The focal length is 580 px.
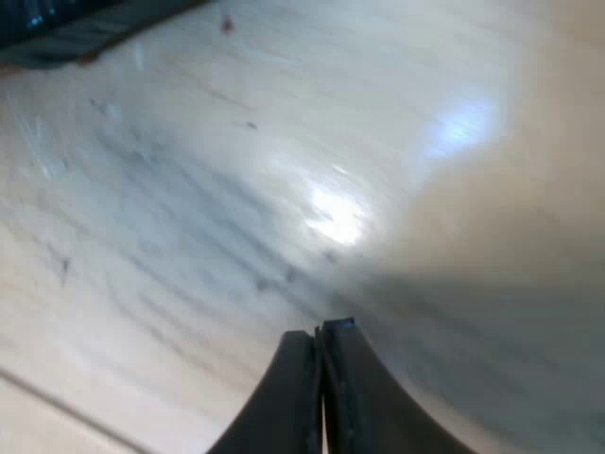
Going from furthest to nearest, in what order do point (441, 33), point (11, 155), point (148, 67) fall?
point (11, 155) → point (148, 67) → point (441, 33)

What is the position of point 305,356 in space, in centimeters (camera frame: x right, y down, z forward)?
(-0.1, 2.1, 10.2)

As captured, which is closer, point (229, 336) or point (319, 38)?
point (319, 38)

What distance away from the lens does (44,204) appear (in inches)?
6.39

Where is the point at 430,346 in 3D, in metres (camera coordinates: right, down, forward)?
(0.028, 0.026, 0.135)

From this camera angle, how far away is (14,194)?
16.5 centimetres

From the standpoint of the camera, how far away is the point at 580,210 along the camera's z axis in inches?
4.65

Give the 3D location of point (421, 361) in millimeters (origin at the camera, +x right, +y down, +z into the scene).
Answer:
(26, 29, 137)

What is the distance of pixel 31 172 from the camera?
0.16 meters

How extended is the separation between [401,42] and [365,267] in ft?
0.17

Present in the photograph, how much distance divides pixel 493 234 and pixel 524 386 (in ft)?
0.12

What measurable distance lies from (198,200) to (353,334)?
0.06 metres

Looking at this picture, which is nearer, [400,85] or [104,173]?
[400,85]

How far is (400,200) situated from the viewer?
130mm

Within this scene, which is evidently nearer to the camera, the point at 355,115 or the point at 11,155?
the point at 355,115

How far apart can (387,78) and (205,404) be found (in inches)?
3.89

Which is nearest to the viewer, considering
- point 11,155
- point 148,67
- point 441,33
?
point 441,33

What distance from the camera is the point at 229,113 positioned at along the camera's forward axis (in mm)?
138

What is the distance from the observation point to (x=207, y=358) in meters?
0.16

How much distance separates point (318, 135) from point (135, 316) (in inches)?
2.90

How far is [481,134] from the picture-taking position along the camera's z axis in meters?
0.12

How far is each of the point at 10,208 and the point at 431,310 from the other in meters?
0.12

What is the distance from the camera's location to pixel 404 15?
120 mm
